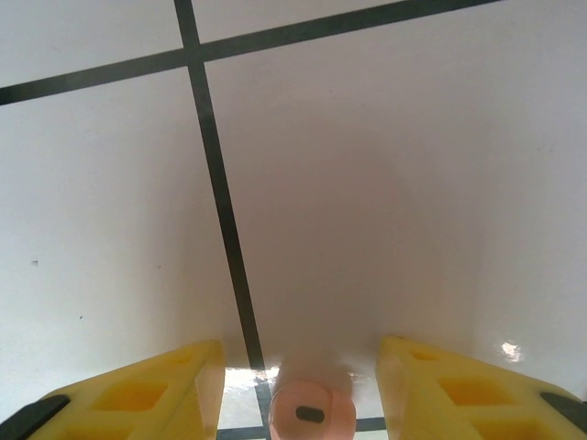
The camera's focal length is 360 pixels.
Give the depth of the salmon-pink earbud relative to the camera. Maybe 87mm.
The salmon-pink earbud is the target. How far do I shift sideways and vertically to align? Shift 3mm to the right and 7mm down.
